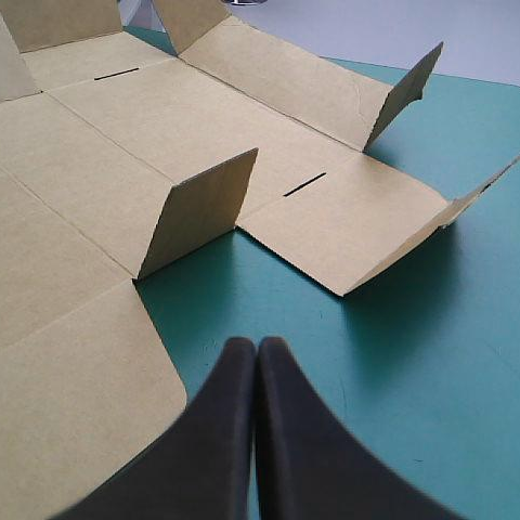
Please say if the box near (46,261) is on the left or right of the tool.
left
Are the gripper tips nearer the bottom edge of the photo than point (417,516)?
no
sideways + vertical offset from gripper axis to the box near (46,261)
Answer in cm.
left 13.7 centimeters, down 7.0 centimeters
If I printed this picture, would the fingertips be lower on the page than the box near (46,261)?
yes
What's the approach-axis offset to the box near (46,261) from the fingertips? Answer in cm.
22.4 centimeters
